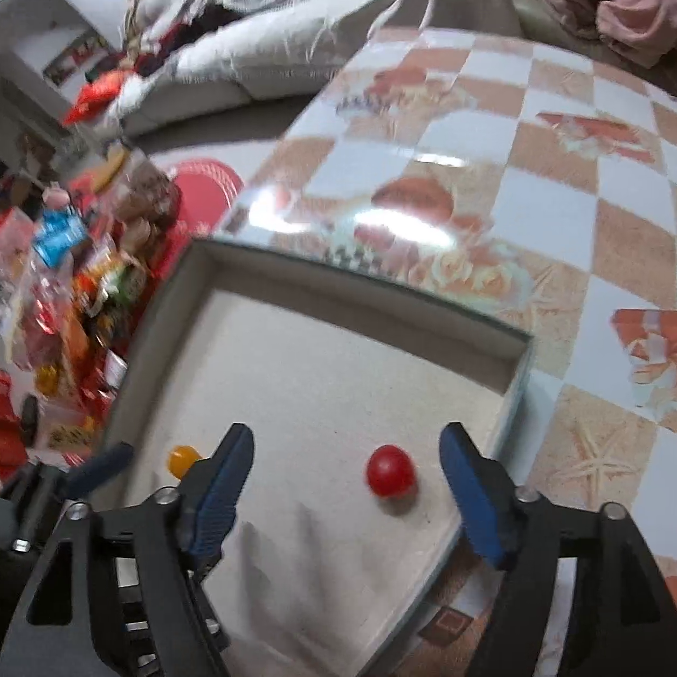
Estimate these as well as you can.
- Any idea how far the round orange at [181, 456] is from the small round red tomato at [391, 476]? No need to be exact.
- 12cm
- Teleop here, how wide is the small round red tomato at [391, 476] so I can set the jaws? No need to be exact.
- 2cm
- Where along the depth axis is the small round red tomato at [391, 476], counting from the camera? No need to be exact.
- 13cm
